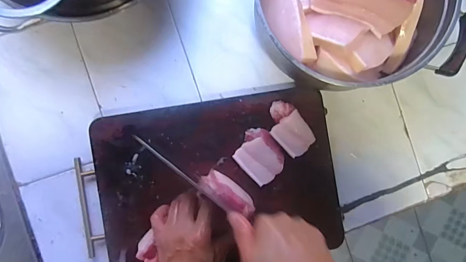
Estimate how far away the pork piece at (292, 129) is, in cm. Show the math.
Edge pixels: (271, 104), (305, 152)
Real size ~ 8.7 cm
Size in the image = sqrt((305 - 271)**2 + (152 - 104)**2) = 59 px
Focal length ~ 320 px
Distance = focal length * real size / size in the image = 320 * 8.7 / 59 = 47.2 cm
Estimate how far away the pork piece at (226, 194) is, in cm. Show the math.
Edge pixels: (206, 174), (254, 213)
Real size ~ 8.6 cm
Size in the image = sqrt((254 - 206)**2 + (213 - 174)**2) = 62 px
Distance = focal length * real size / size in the image = 320 * 8.6 / 62 = 44.4 cm
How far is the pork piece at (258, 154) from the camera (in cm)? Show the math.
Edge pixels: (245, 131), (282, 170)
Real size ~ 7.9 cm
Size in the image = sqrt((282 - 245)**2 + (170 - 131)**2) = 54 px
Distance = focal length * real size / size in the image = 320 * 7.9 / 54 = 46.8 cm
